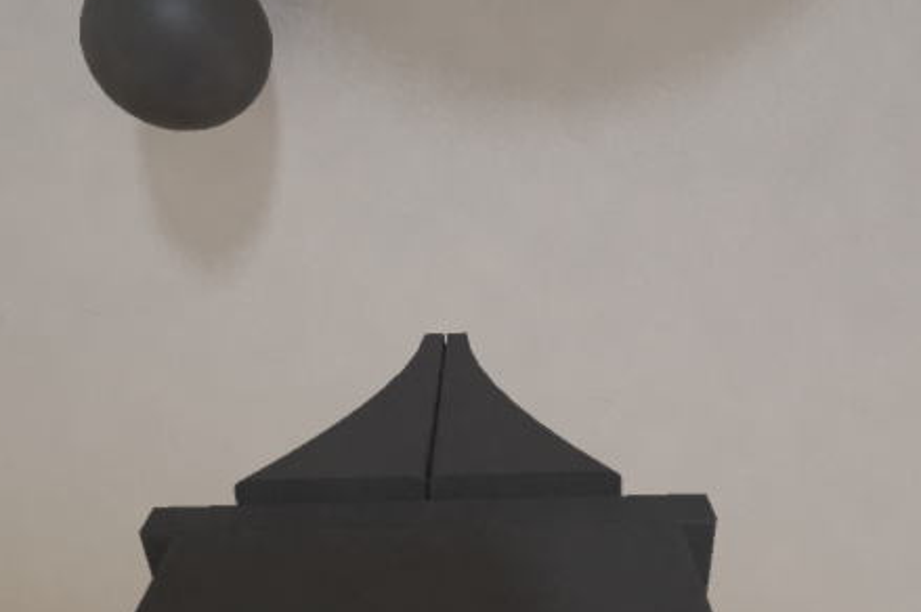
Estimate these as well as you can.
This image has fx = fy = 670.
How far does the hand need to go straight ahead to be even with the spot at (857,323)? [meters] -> 0.059 m
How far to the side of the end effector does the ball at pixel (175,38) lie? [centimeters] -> left by 5.7 cm
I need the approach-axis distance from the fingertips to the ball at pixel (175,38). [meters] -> 0.007 m
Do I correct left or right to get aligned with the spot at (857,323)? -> right
